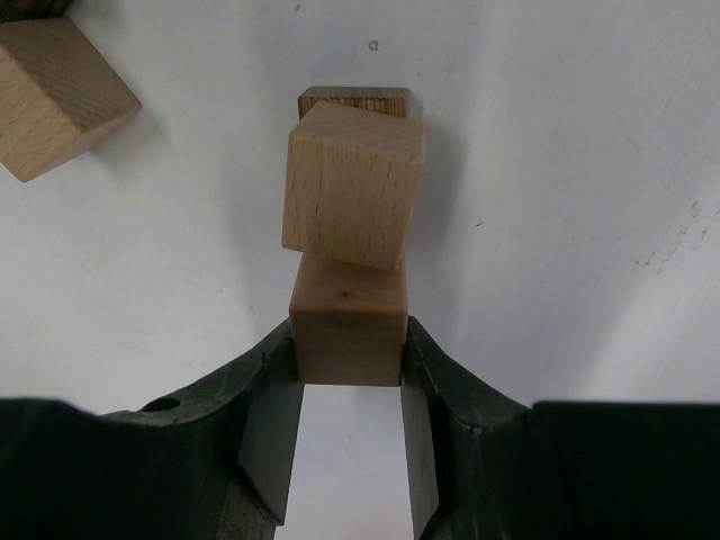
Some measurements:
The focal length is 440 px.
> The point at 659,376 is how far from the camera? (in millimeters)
177mm.
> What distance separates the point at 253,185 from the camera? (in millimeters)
151mm.
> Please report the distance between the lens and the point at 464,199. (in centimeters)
14.5cm.
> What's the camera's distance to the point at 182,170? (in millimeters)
151mm.
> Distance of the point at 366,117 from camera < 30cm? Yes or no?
Yes.
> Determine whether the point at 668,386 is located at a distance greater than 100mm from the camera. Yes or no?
Yes.
